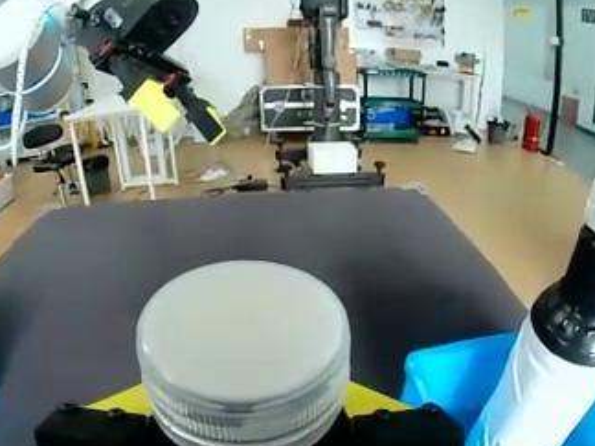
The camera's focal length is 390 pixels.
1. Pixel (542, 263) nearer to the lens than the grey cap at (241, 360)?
No
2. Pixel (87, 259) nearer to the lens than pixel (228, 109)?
Yes
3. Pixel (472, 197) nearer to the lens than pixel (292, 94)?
Yes
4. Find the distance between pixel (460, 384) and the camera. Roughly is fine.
Around 239 mm
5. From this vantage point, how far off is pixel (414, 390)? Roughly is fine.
Around 217 mm
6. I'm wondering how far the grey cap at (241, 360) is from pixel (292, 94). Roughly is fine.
Around 3458 mm
